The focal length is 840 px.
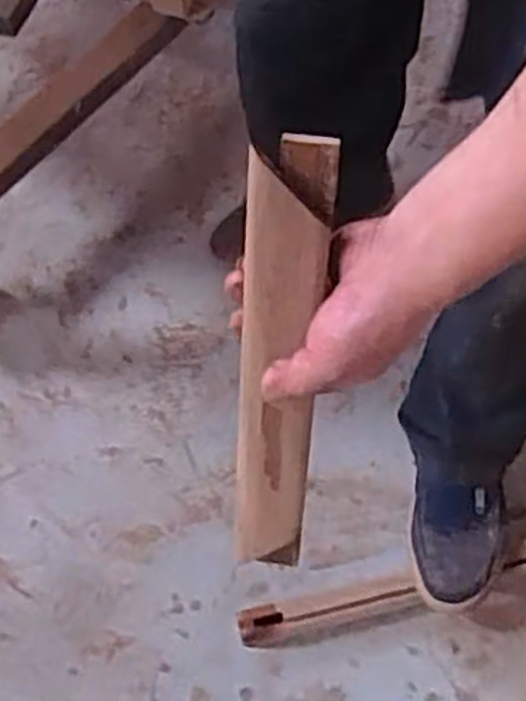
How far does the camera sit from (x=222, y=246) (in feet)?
3.457

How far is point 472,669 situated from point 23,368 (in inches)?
23.88

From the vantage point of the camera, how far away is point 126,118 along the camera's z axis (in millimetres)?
1221

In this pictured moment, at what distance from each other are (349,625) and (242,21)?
622 millimetres

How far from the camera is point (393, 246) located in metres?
0.439

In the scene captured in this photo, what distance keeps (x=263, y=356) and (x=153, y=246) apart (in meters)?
0.658

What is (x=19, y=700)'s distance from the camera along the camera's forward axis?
0.903 m

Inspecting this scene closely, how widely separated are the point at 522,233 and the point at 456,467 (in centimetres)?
55.9

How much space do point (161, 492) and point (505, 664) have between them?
1.303 feet

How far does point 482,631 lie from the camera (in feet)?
3.063

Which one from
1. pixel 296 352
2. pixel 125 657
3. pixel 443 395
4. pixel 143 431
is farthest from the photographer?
pixel 143 431

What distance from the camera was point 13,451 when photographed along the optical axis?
1001 millimetres

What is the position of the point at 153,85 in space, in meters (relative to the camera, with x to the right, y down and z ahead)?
(-0.169, -0.409, 1.237)

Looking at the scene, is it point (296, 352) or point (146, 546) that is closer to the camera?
point (296, 352)

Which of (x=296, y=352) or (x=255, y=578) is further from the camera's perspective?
(x=255, y=578)

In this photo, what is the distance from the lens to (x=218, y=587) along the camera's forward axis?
94.7 centimetres

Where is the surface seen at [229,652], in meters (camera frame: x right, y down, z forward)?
(-0.036, 0.307, 0.924)

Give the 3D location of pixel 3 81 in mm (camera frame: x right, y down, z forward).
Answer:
(-415, -430, 1271)

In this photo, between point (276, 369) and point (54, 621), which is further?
point (54, 621)

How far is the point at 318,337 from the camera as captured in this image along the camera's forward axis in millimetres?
473

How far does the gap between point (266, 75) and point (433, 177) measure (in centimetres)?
34.0

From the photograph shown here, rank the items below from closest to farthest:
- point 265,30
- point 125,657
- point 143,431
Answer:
point 265,30, point 125,657, point 143,431

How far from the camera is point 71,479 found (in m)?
0.989
